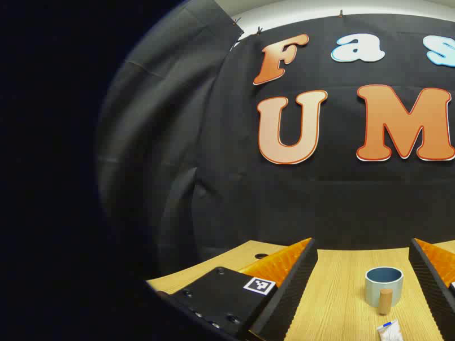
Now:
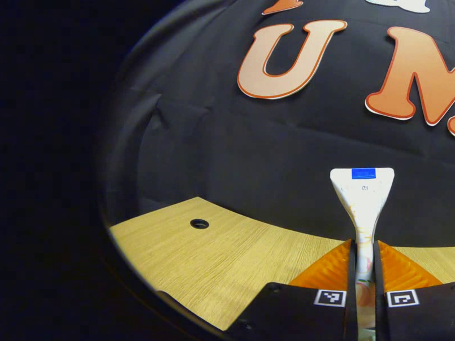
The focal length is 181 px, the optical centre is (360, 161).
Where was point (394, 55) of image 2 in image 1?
[366, 113]
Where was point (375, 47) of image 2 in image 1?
[351, 108]
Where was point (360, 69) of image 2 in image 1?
[347, 132]
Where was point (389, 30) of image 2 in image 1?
[358, 91]
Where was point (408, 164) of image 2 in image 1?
[397, 188]
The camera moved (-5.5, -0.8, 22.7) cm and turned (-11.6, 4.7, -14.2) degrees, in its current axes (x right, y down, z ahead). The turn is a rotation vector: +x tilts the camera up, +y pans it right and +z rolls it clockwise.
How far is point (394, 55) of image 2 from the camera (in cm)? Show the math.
Match in image 1: (366, 113)
Lens distortion: too large to triangulate
Depth ≈ 39.1 cm
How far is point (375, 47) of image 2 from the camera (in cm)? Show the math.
Match in image 1: (351, 108)
Lens distortion: too large to triangulate
Depth ≈ 38.8 cm
